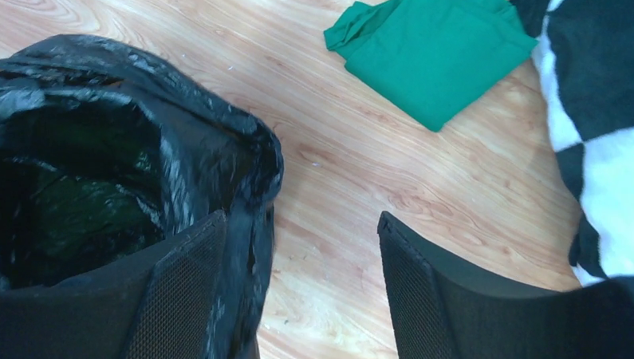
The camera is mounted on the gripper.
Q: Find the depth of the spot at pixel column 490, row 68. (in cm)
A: Approximately 37.1 centimeters
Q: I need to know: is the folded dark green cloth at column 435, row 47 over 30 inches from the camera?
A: No
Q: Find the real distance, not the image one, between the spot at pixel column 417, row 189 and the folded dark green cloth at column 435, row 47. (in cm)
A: Approximately 16.8 centimeters
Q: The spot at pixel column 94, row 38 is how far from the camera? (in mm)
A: Approximately 206 millimeters
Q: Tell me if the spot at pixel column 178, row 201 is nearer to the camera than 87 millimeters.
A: No
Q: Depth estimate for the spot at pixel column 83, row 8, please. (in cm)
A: Approximately 44.1 centimeters
